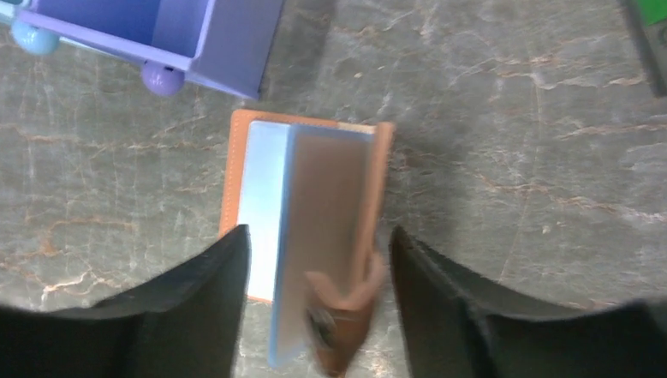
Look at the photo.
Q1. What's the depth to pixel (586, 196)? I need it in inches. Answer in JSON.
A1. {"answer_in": 7.1}

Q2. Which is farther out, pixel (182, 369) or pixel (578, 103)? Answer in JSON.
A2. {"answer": "pixel (578, 103)"}

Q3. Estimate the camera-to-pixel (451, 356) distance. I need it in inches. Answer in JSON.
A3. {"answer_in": 3.0}

